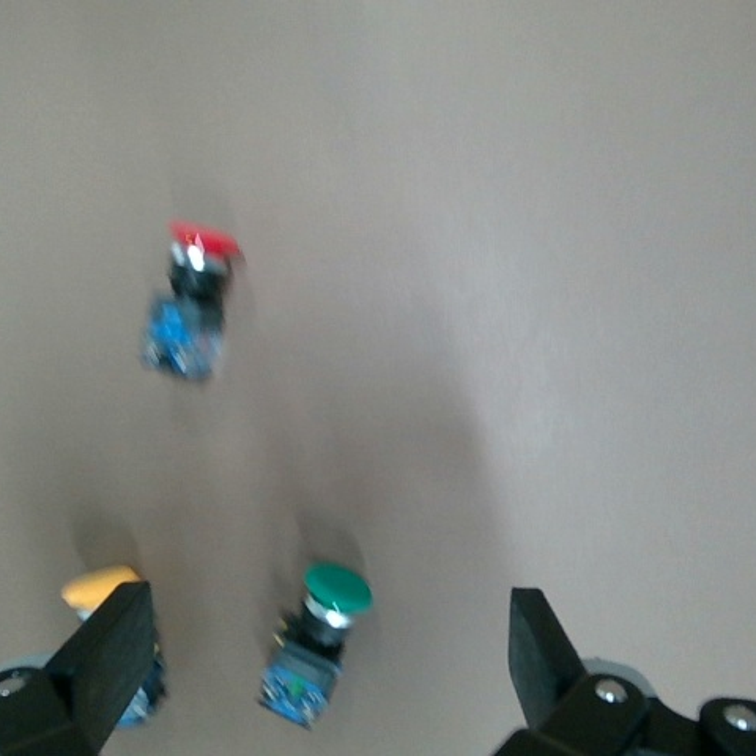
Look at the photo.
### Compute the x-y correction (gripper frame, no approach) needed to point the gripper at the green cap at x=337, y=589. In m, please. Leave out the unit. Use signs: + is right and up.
(-0.009, -0.072)

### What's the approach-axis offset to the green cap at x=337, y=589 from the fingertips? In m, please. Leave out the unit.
0.158

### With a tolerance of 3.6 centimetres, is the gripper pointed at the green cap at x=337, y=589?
Nope

